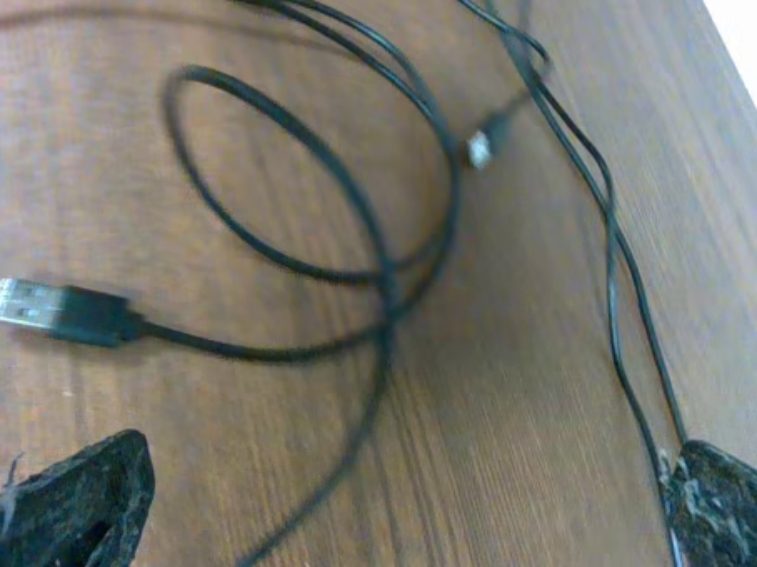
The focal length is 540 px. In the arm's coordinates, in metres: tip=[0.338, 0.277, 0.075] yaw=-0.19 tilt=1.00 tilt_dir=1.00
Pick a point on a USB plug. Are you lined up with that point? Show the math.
USB plug: at (82, 316)
Spot straight below the gripper: (274, 491)
Gap right in the picture ≈ -0.060 m
Gap up in the picture ≈ 0.041 m
Picture right, in the arm's axes = (cos(yaw), sin(yaw)) = (cos(-0.19), sin(-0.19)) = (0.982, -0.189)
Picture up, in the arm's axes = (-sin(yaw), cos(yaw)) = (0.189, 0.982)
Move = gap right * picture right + gap up * picture up = -0.060 * (0.982, -0.189) + 0.041 * (0.189, 0.982) = (-0.051, 0.052) m
Target = tip + move = (0.338, 0.277) + (-0.051, 0.052) = (0.287, 0.329) m
Length of the move = sqrt((-0.051)^2 + 0.052^2) = 0.073 m
Lined up (within 0.02 m)? 0.073 >= 0.02, so no
